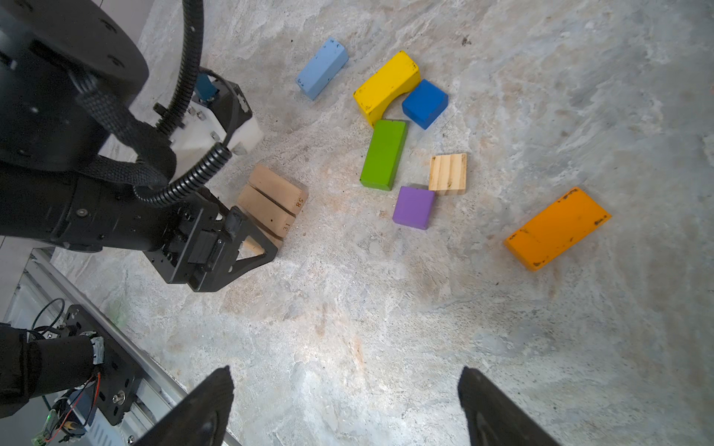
<question>To put the orange wooden bar located at <556, 229> where the yellow arched block located at <386, 86> is, should it go right or left in the photo?
Options: right | left</question>
<answer>left</answer>
<question>The yellow arched block located at <386, 86> won't move. To reach it, does the orange wooden bar located at <556, 229> go up or down in the image?
Options: up | down</question>
<answer>up</answer>
<question>Which side of the image would the orange wooden bar located at <556, 229> move toward on its way to the striped pale wood block located at <448, 174>, the left or the right?
Options: left | right</question>
<answer>left</answer>
<question>In the wrist camera image, does the striped pale wood block located at <448, 174> need to be moved right or left to be at the wood block tower?
Options: left | right</question>
<answer>left</answer>
<question>To bring the dark-blue cube located at <424, 103> to the orange wooden bar located at <556, 229>, is the motion to the right or to the left in the image?
Options: right | left</question>
<answer>right</answer>
